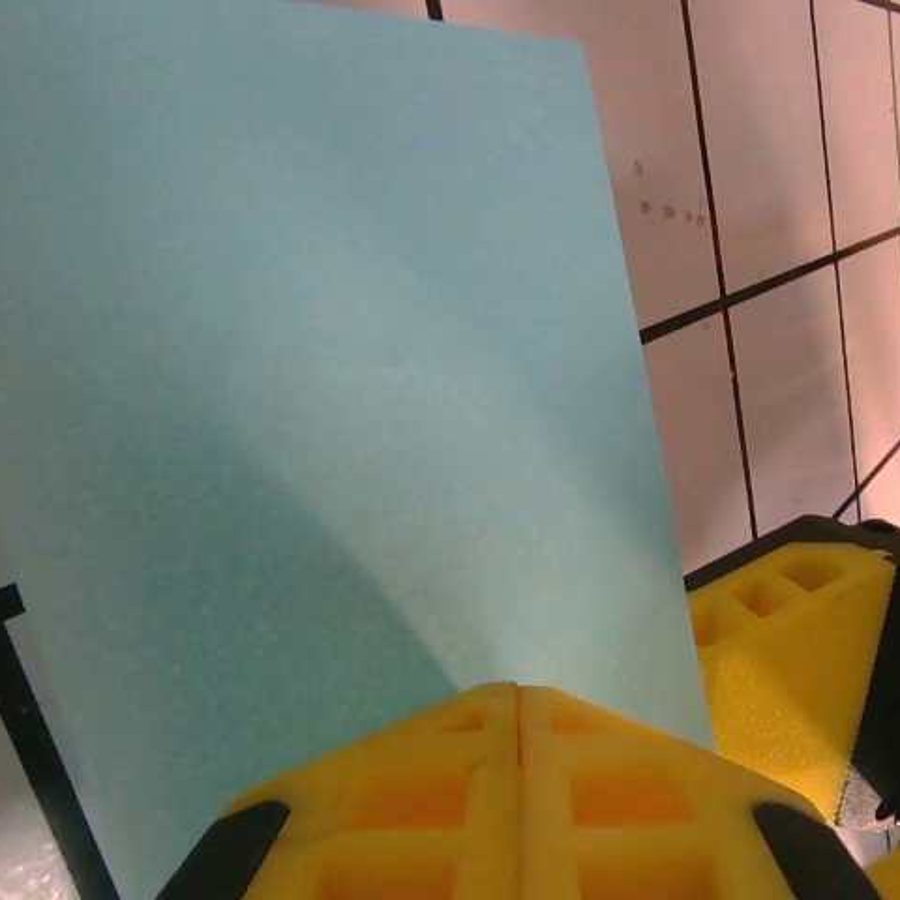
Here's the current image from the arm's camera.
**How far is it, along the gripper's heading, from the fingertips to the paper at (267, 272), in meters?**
0.041 meters

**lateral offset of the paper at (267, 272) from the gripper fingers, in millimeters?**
36 millimeters left

